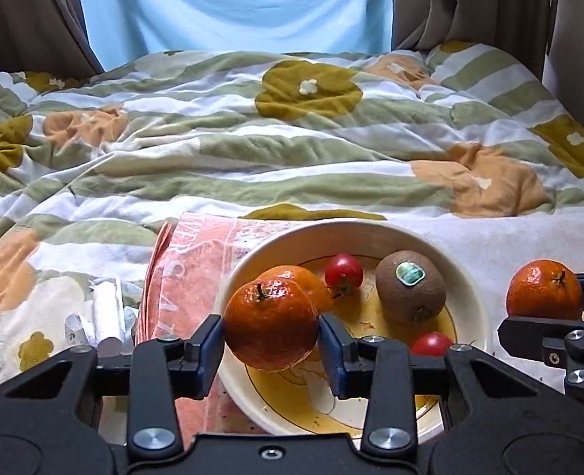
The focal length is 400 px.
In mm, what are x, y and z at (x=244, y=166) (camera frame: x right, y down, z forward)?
(-96, -142, 790)

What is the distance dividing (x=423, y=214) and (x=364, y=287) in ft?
1.264

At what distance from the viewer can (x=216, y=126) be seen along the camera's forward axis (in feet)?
2.922

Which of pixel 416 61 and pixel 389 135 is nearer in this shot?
pixel 389 135

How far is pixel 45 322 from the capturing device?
52.9 centimetres

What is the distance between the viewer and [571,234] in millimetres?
368

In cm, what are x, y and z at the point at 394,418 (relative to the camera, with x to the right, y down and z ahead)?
(2.0, 3.5, 7.0)

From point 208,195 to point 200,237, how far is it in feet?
1.219

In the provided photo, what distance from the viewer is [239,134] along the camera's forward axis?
0.829 m

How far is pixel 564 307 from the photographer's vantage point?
14.1 centimetres

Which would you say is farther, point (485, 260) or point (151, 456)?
point (485, 260)

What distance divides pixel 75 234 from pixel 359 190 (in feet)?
1.767

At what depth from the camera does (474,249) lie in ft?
1.180

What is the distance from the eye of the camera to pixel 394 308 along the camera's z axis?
280 millimetres

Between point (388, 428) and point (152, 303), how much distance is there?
0.919ft

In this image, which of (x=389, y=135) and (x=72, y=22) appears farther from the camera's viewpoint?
(x=72, y=22)

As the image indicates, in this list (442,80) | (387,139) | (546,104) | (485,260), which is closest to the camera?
(485,260)

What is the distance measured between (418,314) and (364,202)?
432 mm

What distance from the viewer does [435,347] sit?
0.824 feet

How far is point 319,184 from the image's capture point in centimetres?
72.2

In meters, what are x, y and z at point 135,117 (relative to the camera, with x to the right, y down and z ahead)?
(-0.389, -0.302, 0.917)

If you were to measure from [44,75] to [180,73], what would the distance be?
0.552 meters

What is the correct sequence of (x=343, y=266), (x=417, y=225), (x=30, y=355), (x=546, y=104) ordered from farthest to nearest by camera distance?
(x=546, y=104) > (x=30, y=355) > (x=417, y=225) > (x=343, y=266)
